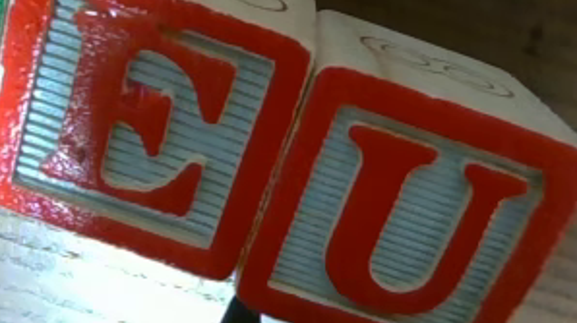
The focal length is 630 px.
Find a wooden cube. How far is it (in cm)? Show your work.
Pixel: (157, 49)
Edges: (3, 47), (282, 143)
Size in pixels = √((282 - 3)² + (143 - 47)²) = 295 px
True size ≈ 2.9 cm
Distance from the camera = focal length × true size / size in pixels = 630 × 2.9 / 295 = 6.2 cm
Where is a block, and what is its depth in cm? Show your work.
Pixel: (438, 171)
Edges: (286, 158), (552, 247)
Size in pixels = √((552 - 286)² + (247 - 158)²) = 280 px
True size ≈ 2.9 cm
Distance from the camera = focal length × true size / size in pixels = 630 × 2.9 / 280 = 6.5 cm
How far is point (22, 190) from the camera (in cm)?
6.7
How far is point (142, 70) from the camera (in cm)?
6.1
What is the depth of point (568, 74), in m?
0.089
